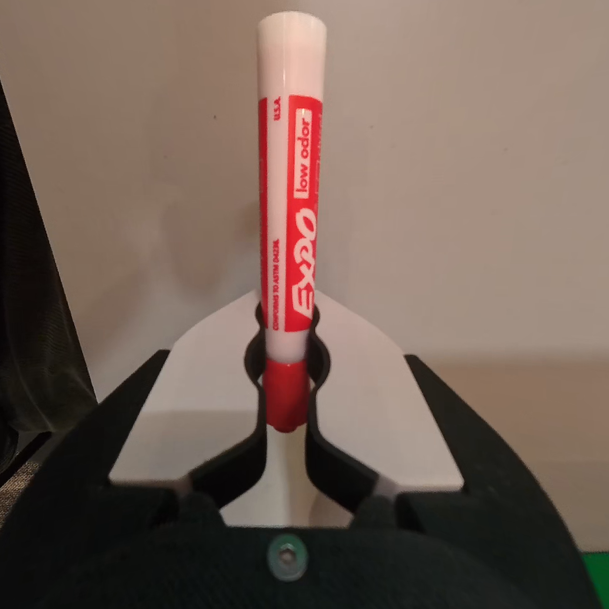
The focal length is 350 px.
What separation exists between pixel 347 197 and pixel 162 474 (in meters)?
0.14

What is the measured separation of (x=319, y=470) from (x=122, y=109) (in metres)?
0.16

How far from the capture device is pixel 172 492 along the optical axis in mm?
61

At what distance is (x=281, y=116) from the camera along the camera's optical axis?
9.2 centimetres

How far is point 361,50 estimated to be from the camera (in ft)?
0.50

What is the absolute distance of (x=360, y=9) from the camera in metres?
0.15

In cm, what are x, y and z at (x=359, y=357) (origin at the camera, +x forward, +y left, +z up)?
(9.5, -1.5, -1.4)

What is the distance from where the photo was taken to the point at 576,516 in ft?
0.74

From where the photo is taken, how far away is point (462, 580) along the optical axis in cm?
4.8

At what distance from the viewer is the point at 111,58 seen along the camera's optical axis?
0.14 m

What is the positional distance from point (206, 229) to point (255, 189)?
0.03 m

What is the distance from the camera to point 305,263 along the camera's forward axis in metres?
0.10

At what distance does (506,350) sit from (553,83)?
125 millimetres

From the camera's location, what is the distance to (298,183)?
0.10m

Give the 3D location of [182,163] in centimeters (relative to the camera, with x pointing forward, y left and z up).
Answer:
(15.8, 5.6, 6.4)

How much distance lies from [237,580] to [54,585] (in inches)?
1.05

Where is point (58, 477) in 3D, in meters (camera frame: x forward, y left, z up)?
(0.061, 0.045, -0.031)

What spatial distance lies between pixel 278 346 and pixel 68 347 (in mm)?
187
